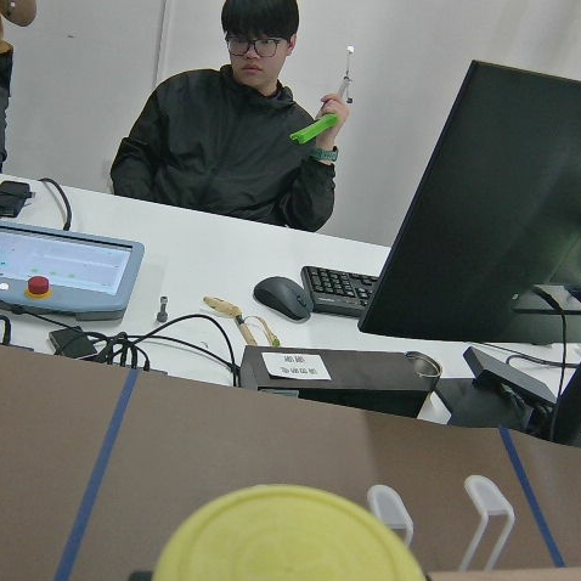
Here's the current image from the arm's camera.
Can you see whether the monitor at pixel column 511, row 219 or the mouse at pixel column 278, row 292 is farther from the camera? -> the mouse
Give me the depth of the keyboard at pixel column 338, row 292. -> 39.1 in
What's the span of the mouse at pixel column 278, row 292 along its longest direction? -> 3.8 in
